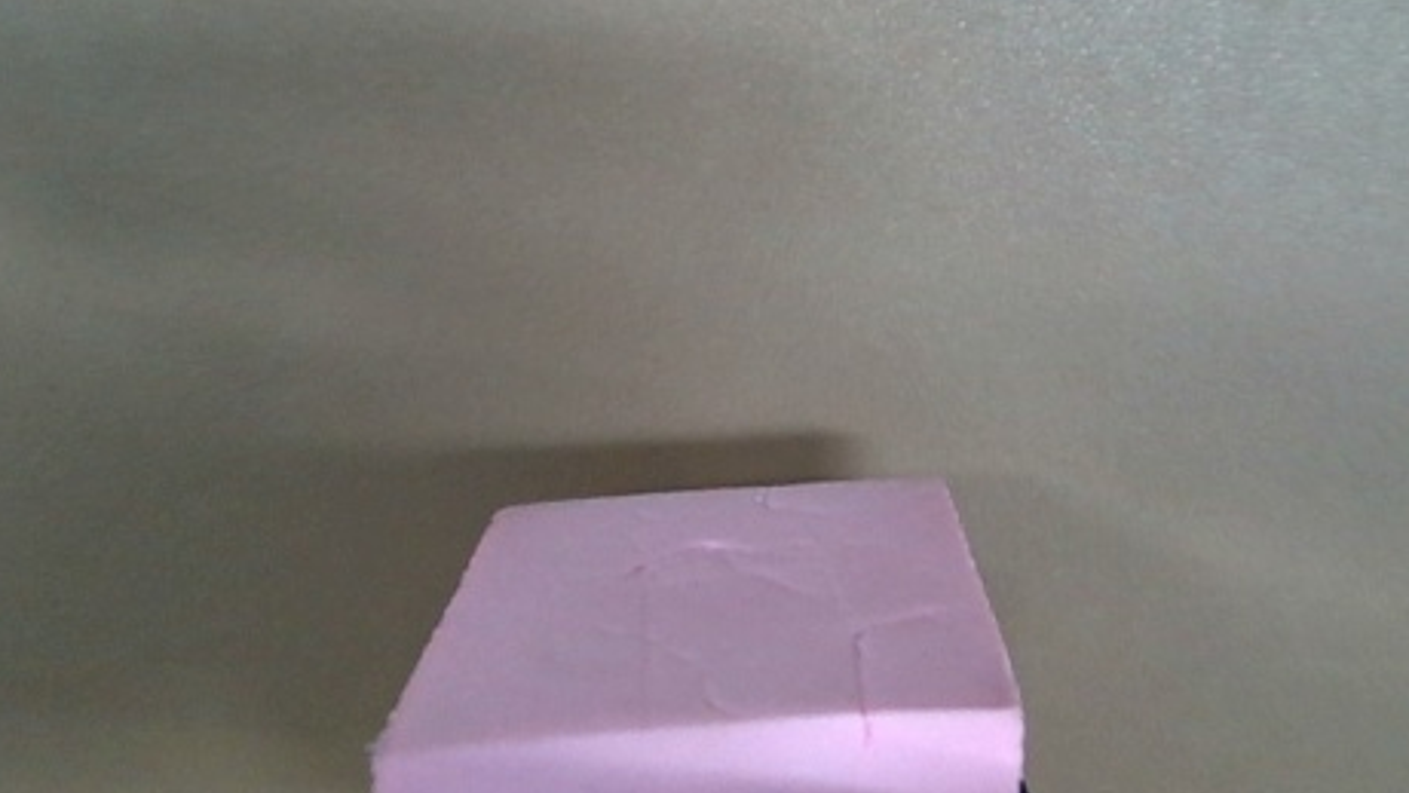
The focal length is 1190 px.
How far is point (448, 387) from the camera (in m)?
0.19
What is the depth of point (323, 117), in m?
0.18
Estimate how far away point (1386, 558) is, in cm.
20.6
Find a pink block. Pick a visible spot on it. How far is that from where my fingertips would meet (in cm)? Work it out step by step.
Where the fingertips would meet: pixel (728, 764), depth ≈ 16.4 cm
Pink block: pixel (699, 754), depth ≈ 11.2 cm
Forward = object depth − fingertip depth = 11.2 − 16.4 = -5.2 cm
Right of the fingertips ≈ 0.1 cm
Down from the fingertips ≈ -2.0 cm
Distance = √(forward² + right² + down²) = √((-5.2)² + 0.1² + (-2.0)²) = 5.6 cm
